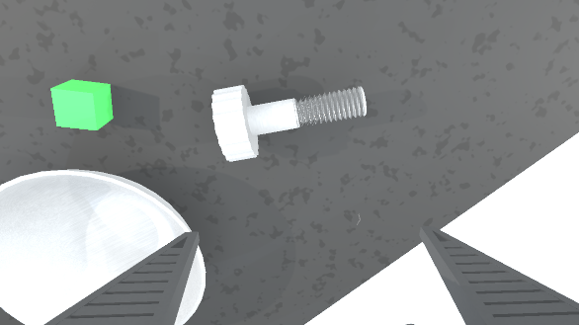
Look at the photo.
- Which is the far one, the bolt at (274, 117) or the bowl at (73, 241)?
- That's the bowl.
- Relative to the camera, is the cube at (82, 104) nearer than the spot at pixel (533, 248)? Yes or no?
- Yes.
- For this image, is the spot at pixel (518, 148) less than 600 mm away from the camera? Yes or no?
- Yes.
